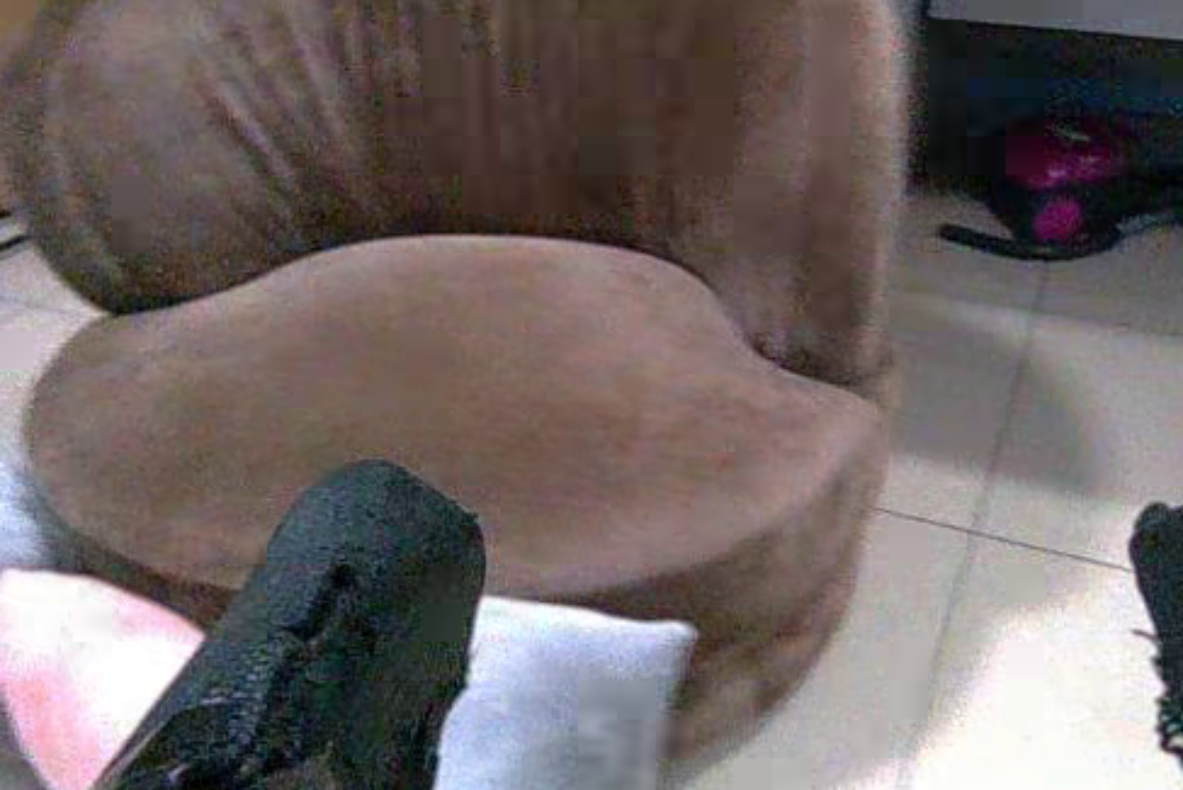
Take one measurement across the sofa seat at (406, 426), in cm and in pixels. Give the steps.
Real size ≈ 76.3 cm
Opposite edges: (94, 323), (854, 576)
Size in the image = sqrt((854 - 94)^2 + (576 - 323)^2) = 801 px
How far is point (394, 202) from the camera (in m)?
1.039
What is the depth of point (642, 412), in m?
0.764
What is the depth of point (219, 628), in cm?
6.8
